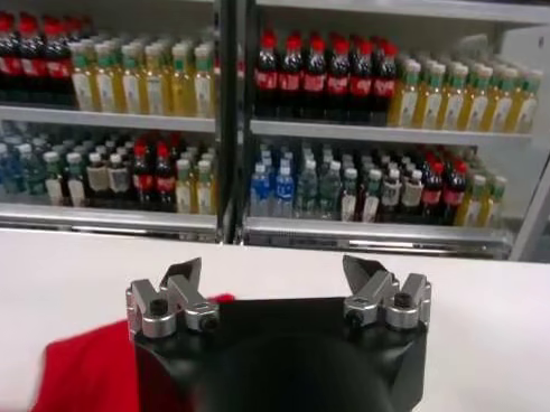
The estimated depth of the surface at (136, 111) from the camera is 1140 millimetres.
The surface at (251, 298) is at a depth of 347 millimetres.
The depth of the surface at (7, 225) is 1213 millimetres.
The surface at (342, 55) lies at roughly 1078 millimetres from the camera.
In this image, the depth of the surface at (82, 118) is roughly 1113 millimetres.
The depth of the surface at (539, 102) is 1106 millimetres.
